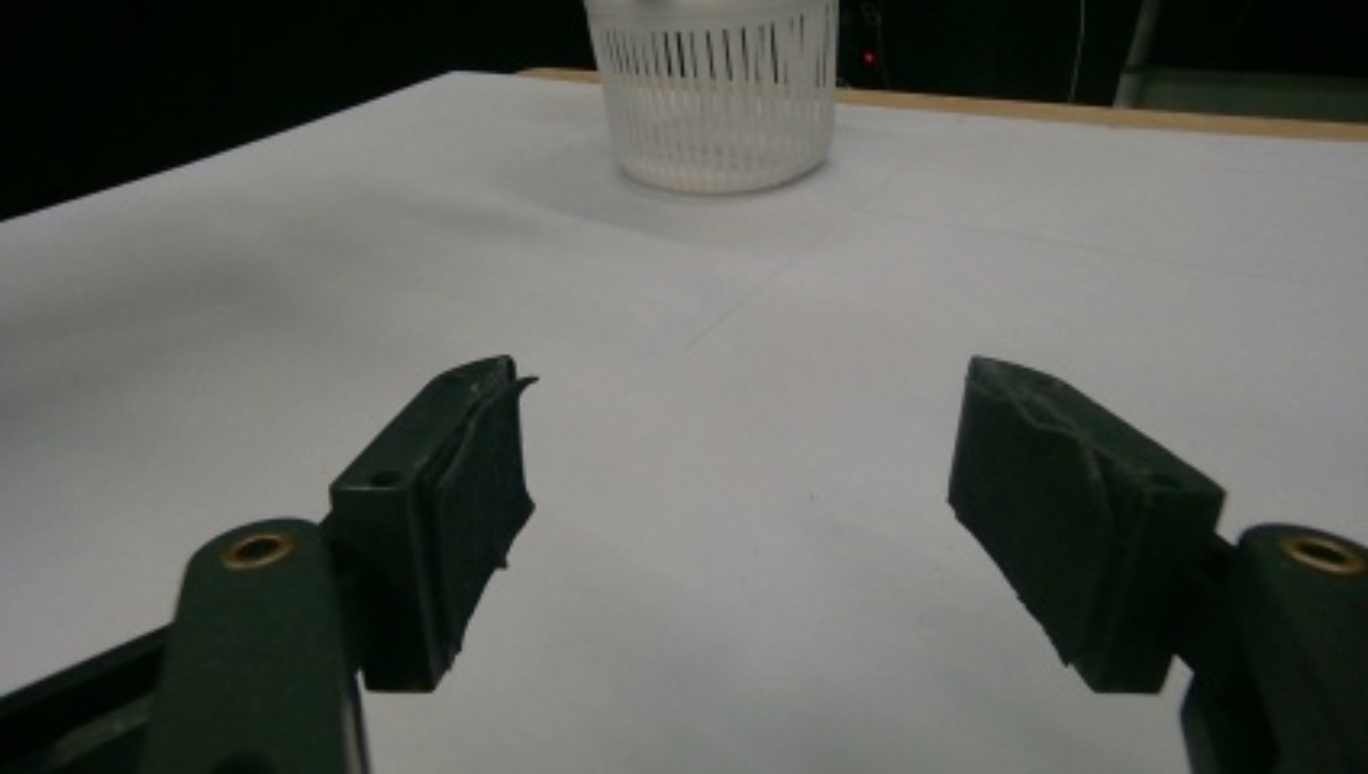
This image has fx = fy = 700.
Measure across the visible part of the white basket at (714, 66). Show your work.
Physical size ≈ 11.5 cm
Edge pixels: (608, 96), (834, 96)
Size in pixels = 834 − 608 = 226 px
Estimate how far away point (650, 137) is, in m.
0.358
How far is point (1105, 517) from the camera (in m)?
0.070
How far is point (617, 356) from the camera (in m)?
0.258
